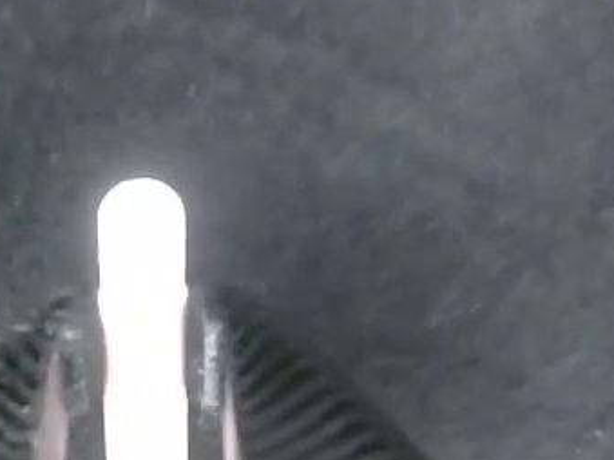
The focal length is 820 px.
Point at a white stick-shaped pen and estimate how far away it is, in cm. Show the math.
Location: (143, 355)
Endpoints: (104, 414), (187, 409)
Apparent size = √((187 - 104)² + (414 - 409)²) = 83 px
Physical size ≈ 1.3 cm
Depth = focal length × physical size / apparent size = 820 × 1.3 / 83 = 12.8 cm
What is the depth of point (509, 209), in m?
0.115
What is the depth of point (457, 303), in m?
0.121
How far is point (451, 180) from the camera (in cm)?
11.3
